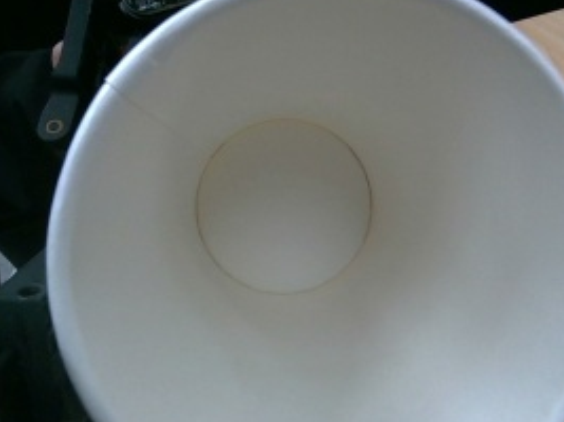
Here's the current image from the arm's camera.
how about the spot at x=222, y=22, is it farther than 4.9 cm from the camera Yep.
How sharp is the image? Slightly soft and grainy
Range to the spot at x=307, y=188? 12.2 cm.
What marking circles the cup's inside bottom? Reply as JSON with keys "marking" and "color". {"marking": "thin ring", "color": "brown"}
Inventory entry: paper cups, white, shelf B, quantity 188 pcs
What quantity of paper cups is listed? 188 pcs
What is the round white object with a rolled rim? It is a paper cup, seen from above.
Depth check: which is nearer the camera, the spot at x=132, y=89 or the cup at x=286, y=203? The spot at x=132, y=89.
